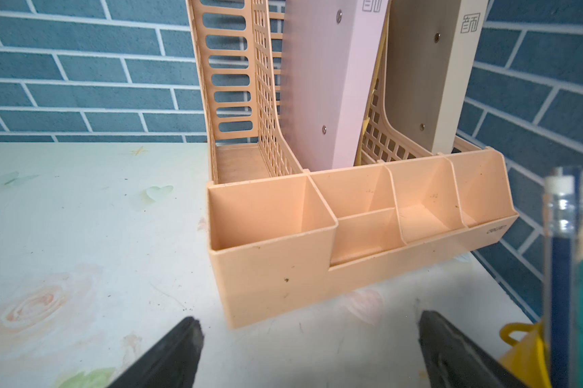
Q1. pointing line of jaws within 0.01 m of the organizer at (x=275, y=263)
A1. No

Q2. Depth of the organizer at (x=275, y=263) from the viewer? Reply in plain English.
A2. The organizer at (x=275, y=263) sits about 0.151 m away.

